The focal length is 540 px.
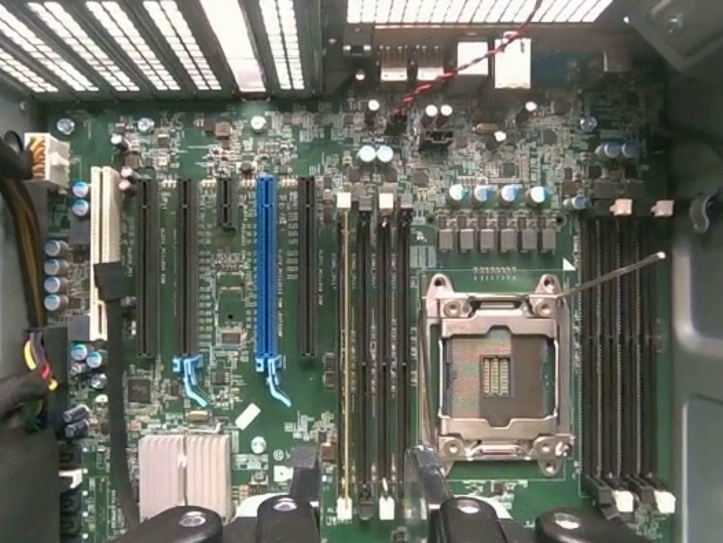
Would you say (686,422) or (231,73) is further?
(686,422)

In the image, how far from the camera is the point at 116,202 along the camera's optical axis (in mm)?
266

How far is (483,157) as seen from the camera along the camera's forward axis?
0.931 feet

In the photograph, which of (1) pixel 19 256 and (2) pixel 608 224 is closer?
(1) pixel 19 256

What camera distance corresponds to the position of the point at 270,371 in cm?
25.8

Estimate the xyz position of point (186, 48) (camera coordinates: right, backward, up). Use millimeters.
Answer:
(-72, -220, 92)

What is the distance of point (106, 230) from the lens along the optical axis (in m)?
0.258

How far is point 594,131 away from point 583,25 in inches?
2.21

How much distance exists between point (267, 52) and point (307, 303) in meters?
0.118

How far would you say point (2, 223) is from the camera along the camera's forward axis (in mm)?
244

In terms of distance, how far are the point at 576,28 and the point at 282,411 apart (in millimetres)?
231

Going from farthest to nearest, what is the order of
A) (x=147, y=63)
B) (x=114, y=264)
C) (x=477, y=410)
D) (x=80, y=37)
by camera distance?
(x=477, y=410) → (x=114, y=264) → (x=147, y=63) → (x=80, y=37)

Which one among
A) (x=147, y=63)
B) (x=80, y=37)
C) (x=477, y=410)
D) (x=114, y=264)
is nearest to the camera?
(x=80, y=37)

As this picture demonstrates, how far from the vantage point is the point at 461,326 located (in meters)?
0.274

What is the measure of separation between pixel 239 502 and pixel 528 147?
23.5 cm

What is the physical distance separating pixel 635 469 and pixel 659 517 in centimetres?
3.0

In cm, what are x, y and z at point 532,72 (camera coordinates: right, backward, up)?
(8.7, -28.2, 10.1)

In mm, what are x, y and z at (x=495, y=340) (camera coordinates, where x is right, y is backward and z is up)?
(67, -277, -35)

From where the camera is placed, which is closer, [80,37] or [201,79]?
[80,37]

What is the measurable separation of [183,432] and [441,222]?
0.559ft

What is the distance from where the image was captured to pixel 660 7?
221 mm

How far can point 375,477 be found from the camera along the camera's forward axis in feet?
0.886

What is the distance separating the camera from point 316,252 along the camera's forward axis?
274 millimetres
